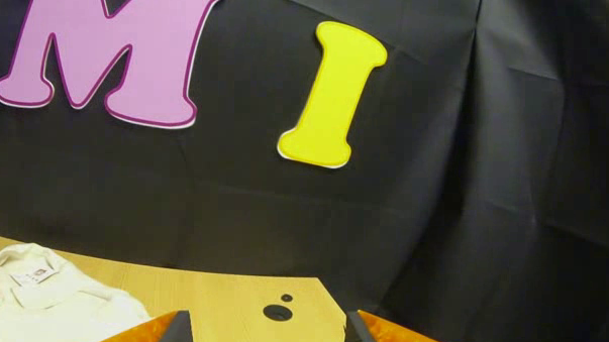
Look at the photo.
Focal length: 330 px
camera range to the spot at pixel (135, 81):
43.7 cm
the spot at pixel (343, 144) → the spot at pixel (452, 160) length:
33.5 cm
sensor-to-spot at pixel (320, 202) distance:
66.0 cm
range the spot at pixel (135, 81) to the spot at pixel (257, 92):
20.2 cm
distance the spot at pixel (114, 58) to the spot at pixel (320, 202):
49.0 cm
